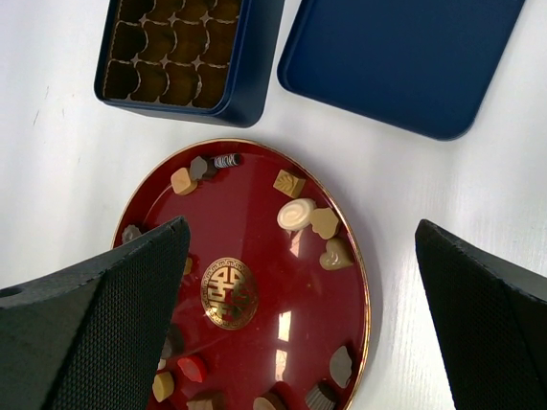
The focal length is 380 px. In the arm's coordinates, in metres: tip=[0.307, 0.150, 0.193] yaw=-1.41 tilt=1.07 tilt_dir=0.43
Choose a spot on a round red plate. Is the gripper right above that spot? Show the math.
Round red plate: pixel (313, 309)
Spot straight below the gripper: (401, 231)
Error right in the image ≈ -0.077 m
Error up in the image ≈ -0.069 m
Image right, in the arm's axes = (cos(yaw), sin(yaw)) = (cos(-1.41), sin(-1.41)) = (0.160, -0.987)
Image up, in the arm's axes = (-sin(yaw), cos(yaw)) = (0.987, 0.160)
Move = error right * image right + error up * image up = -0.077 * (0.160, -0.987) + (-0.069) * (0.987, 0.160) = (-0.080, 0.065) m
Target = tip + move = (0.307, 0.150) + (-0.080, 0.065) = (0.227, 0.215) m
Length of the move = sqrt((-0.080)^2 + 0.065^2) = 0.103 m
Lined up (within 0.02 m)? 0.103 >= 0.02, so no
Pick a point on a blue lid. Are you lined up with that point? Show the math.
Blue lid: pixel (397, 41)
Spot straight below the gripper: (401, 231)
Error right in the image ≈ 0.003 m
Error up in the image ≈ 0.164 m
Image right, in the arm's axes = (cos(yaw), sin(yaw)) = (cos(-1.41), sin(-1.41)) = (0.160, -0.987)
Image up, in the arm's axes = (-sin(yaw), cos(yaw)) = (0.987, 0.160)
Move = error right * image right + error up * image up = 0.003 * (0.160, -0.987) + 0.164 * (0.987, 0.160) = (0.162, 0.023) m
Target = tip + move = (0.307, 0.150) + (0.162, 0.023) = (0.469, 0.173) m
Length of the move = sqrt(0.162^2 + 0.023^2) = 0.164 m
Lined up (within 0.02 m)? 0.164 >= 0.02, so no
